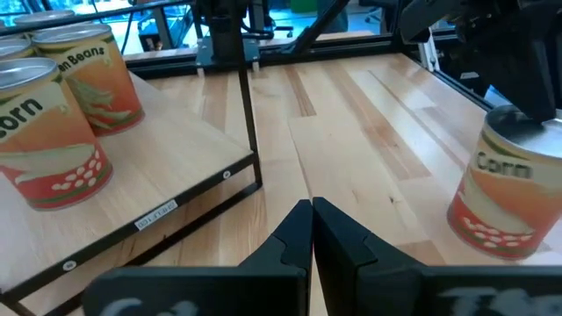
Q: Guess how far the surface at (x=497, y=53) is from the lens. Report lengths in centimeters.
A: 18.9
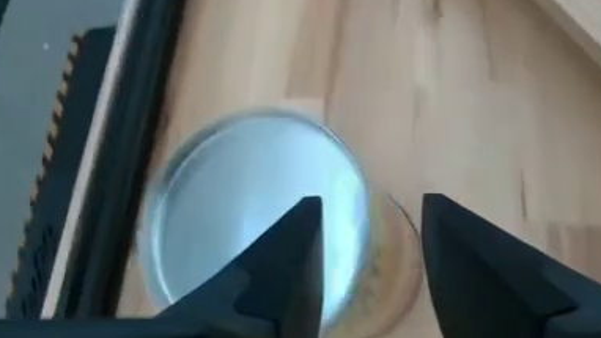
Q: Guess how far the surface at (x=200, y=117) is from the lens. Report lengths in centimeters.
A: 27.3
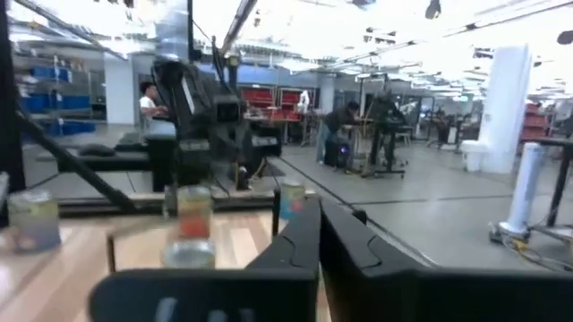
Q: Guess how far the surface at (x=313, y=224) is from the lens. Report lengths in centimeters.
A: 8.0
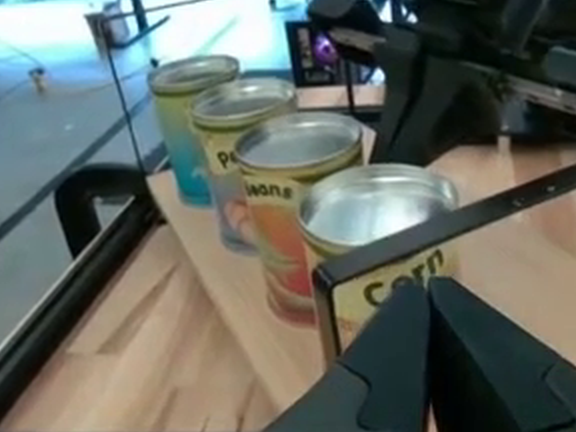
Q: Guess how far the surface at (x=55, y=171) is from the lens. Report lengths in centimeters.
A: 276.5
